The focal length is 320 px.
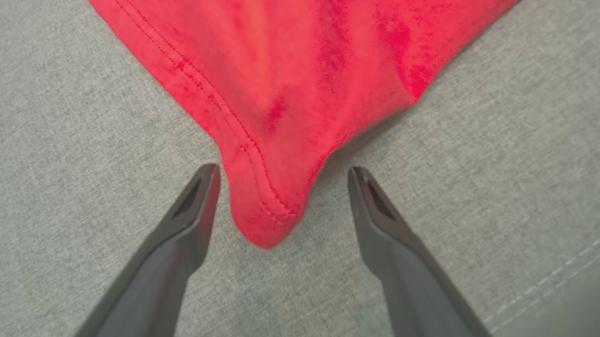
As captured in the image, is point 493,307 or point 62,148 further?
point 62,148

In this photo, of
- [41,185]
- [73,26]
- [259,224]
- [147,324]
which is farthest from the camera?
[73,26]

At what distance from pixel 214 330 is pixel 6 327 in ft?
0.310

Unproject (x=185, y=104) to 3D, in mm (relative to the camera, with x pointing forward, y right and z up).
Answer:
(136, -50, 28)

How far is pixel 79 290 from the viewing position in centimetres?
12.4

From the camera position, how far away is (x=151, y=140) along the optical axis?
0.441 feet

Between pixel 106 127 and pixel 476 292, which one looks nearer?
pixel 476 292

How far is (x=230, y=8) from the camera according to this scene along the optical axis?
0.449 feet

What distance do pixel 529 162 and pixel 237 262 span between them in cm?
11.1

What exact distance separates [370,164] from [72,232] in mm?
127

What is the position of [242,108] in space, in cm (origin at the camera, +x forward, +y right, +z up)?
(12.7, -2.3, 2.4)

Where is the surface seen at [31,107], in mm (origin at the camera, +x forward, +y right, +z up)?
(150, -137, 31)

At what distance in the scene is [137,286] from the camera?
63 mm

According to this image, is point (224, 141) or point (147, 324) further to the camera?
point (224, 141)

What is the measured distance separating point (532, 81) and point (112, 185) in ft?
0.560

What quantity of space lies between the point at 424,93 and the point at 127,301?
11.7 centimetres

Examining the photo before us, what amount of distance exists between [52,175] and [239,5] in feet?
0.377

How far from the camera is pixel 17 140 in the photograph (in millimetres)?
146

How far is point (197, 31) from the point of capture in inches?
5.52

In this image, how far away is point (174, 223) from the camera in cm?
7.7

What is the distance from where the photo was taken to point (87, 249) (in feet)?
0.417

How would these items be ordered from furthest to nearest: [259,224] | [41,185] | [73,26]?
[73,26] > [41,185] > [259,224]

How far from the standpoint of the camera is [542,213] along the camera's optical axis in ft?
0.380
